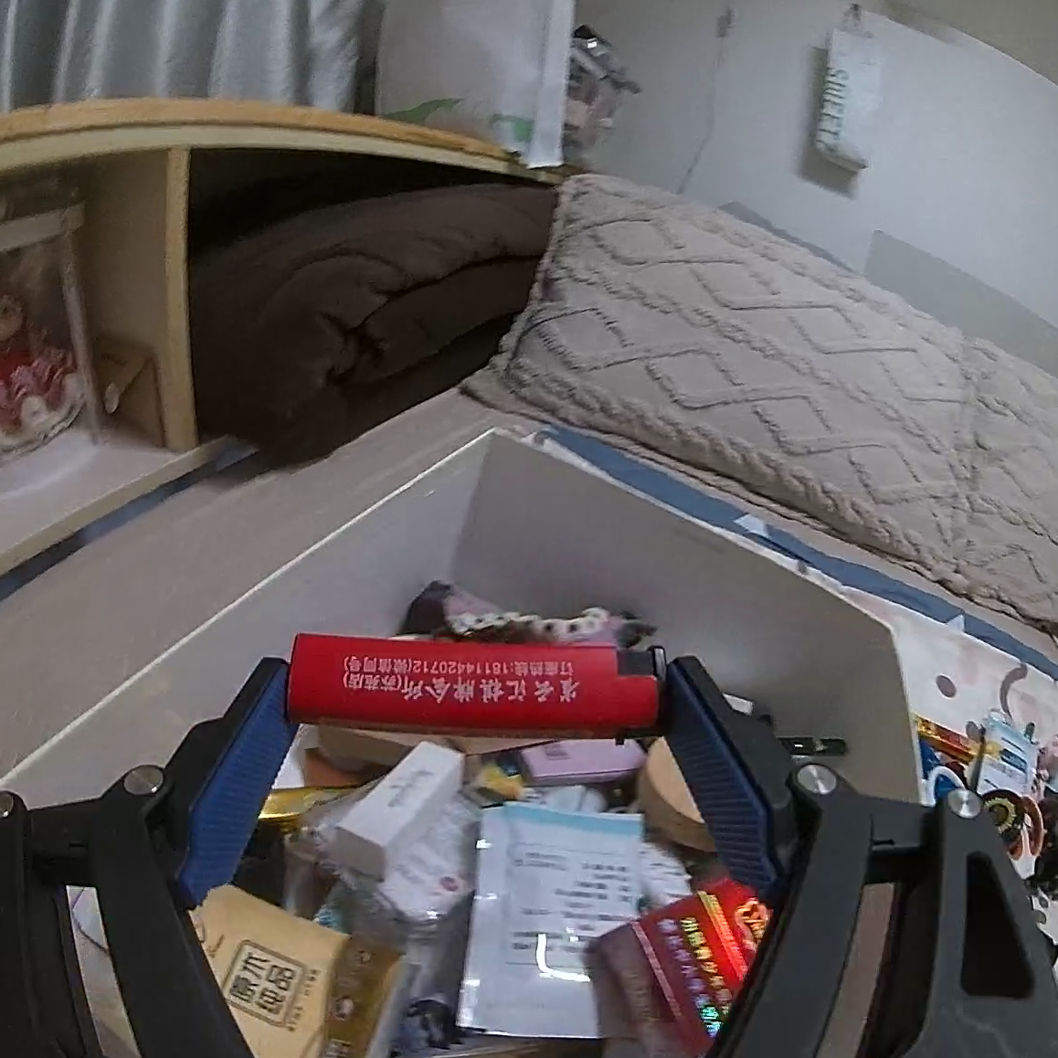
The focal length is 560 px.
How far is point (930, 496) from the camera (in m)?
0.53
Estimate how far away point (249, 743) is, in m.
0.09
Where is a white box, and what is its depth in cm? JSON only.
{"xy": [662, 557], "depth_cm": 29.1}
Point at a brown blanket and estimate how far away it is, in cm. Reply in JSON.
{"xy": [370, 302], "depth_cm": 42.6}
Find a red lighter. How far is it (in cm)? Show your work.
Position in the image: (462, 684)
Edges: (476, 735), (480, 642)
Apparent size = sqrt((480 - 476)^2 + (735 - 642)^2) = 93 px
Real size ≈ 1.9 cm
Depth = focal length * real size / apparent size = 560 * 1.9 / 93 = 11.4 cm
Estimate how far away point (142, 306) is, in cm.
35.6
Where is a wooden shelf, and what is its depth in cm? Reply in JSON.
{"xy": [132, 147], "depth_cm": 25.2}
